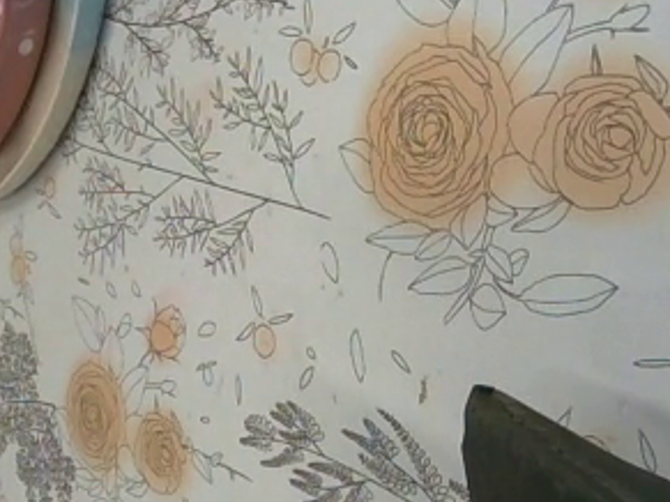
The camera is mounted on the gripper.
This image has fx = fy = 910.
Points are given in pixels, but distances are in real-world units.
Operator: Tell me the distance between pixel (x=318, y=194) and pixel (x=546, y=143). No need to be exact.
Robot: 7 cm
Operator: Tell me the distance between pixel (x=394, y=325) and pixel (x=240, y=344). No need to be exact.
Robot: 6 cm
Operator: Tell me the distance between pixel (x=615, y=498) and pixel (x=259, y=353). No need to be exact.
Robot: 16 cm
Operator: how far away is pixel (x=592, y=475) from the camera in this shot
No need to be exact.
Robot: 11 cm
